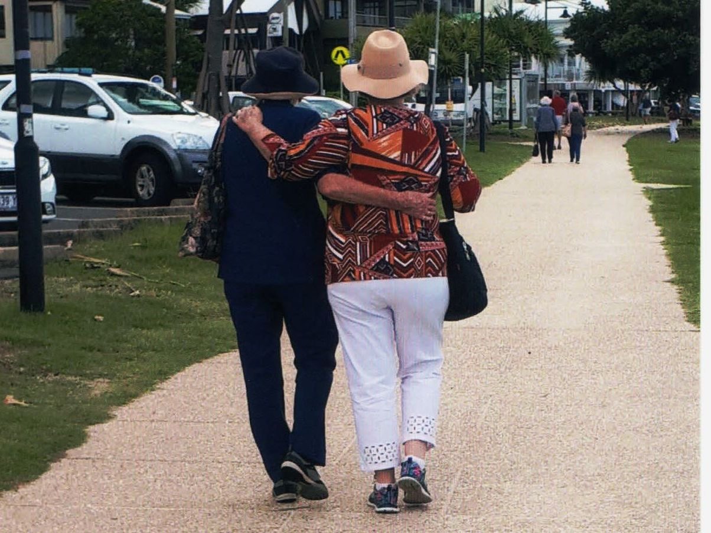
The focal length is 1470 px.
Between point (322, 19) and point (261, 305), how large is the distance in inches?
2739

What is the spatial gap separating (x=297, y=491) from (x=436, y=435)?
1.19m

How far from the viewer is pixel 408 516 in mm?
5441

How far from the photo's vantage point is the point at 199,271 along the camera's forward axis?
1278cm

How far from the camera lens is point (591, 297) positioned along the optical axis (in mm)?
11602

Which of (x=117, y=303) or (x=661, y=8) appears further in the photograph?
(x=661, y=8)

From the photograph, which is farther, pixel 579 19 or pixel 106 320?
pixel 579 19

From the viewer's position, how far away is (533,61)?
218 ft

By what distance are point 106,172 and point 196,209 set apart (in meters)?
11.9

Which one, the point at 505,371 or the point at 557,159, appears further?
the point at 557,159

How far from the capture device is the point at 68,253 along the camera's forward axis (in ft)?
42.3

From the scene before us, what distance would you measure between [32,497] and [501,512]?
1808 mm

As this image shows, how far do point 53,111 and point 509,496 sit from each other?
42.8ft

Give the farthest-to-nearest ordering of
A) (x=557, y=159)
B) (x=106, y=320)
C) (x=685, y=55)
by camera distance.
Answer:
(x=685, y=55) → (x=557, y=159) → (x=106, y=320)

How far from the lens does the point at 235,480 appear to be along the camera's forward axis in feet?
19.7

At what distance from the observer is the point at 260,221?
552 centimetres

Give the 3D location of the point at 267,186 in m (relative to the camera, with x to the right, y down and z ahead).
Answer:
(-0.33, -0.30, 5.52)

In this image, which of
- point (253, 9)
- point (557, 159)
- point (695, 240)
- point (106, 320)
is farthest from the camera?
point (253, 9)

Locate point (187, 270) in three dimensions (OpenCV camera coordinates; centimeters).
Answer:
(-146, 3, 1280)

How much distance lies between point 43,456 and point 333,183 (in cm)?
197

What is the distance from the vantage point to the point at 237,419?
7211 mm

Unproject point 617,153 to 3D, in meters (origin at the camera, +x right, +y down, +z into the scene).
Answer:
(7.06, -3.06, 39.78)

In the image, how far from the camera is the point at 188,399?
774 centimetres
